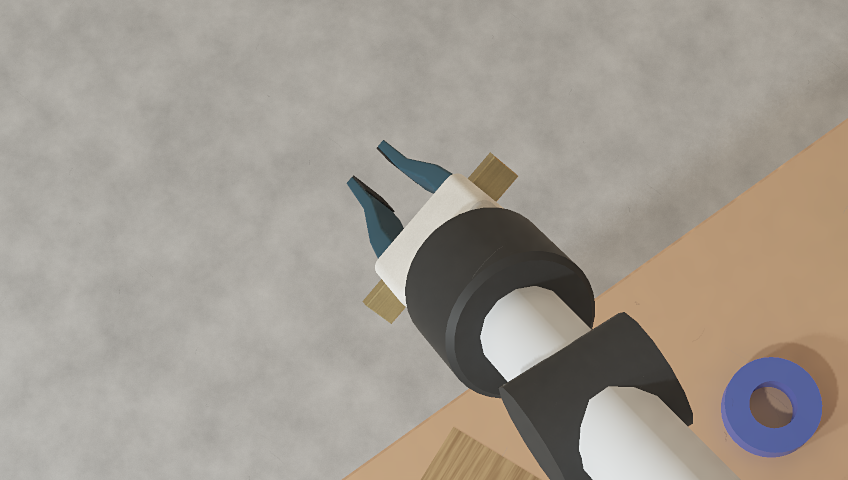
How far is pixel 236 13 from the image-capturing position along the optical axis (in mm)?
2260

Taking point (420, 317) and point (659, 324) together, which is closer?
point (420, 317)

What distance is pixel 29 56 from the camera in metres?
2.249

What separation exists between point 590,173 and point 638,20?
20.7cm

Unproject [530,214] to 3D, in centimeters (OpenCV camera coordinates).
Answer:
(12.6, -3.0, 217.8)

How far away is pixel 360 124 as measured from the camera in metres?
2.215

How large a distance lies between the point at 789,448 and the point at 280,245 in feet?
3.452

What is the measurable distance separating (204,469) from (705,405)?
97.6 centimetres

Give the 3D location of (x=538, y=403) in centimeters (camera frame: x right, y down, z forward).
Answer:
(4.5, 6.4, 72.3)

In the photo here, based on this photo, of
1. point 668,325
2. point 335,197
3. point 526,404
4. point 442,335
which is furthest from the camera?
point 335,197

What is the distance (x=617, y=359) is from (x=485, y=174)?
0.178 metres

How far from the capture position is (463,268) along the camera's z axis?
798mm

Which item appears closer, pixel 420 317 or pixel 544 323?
pixel 544 323

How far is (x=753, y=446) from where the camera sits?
121.6 centimetres

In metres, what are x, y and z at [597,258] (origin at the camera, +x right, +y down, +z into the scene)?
(0.204, 0.022, 2.161)

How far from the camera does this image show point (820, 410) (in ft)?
4.008

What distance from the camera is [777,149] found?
7.201ft

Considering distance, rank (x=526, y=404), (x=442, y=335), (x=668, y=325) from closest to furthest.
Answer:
(x=526, y=404)
(x=442, y=335)
(x=668, y=325)

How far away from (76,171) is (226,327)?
0.269m

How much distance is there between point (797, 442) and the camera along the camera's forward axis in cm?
121.6

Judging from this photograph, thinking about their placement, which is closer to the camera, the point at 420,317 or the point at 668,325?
the point at 420,317

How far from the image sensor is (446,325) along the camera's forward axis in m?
0.795

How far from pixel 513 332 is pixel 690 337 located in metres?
0.503
